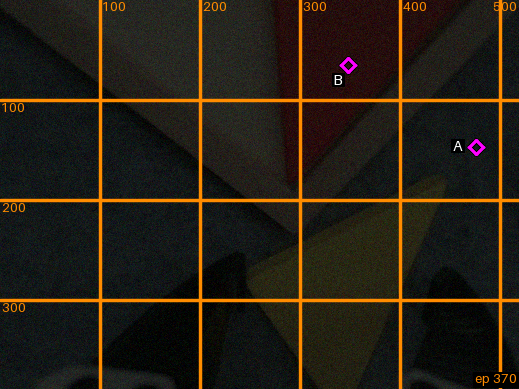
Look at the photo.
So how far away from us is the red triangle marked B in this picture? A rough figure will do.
9 centimetres
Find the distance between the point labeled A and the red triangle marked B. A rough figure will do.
5 centimetres
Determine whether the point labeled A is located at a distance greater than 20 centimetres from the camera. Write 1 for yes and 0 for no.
0
